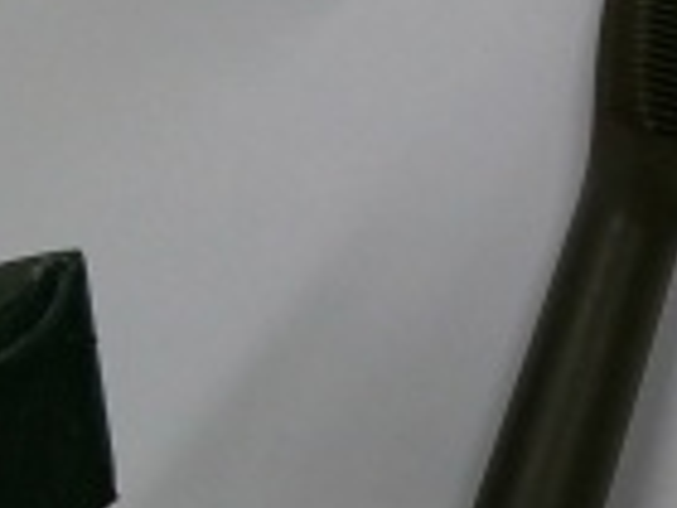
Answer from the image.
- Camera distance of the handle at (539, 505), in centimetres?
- approximately 14 centimetres
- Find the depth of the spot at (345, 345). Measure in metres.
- approximately 0.18 metres
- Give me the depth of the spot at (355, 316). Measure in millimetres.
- approximately 183 millimetres
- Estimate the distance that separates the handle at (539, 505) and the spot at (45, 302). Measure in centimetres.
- approximately 8 centimetres
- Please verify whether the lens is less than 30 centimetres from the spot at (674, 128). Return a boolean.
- true
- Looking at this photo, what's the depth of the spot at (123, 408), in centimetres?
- approximately 19 centimetres
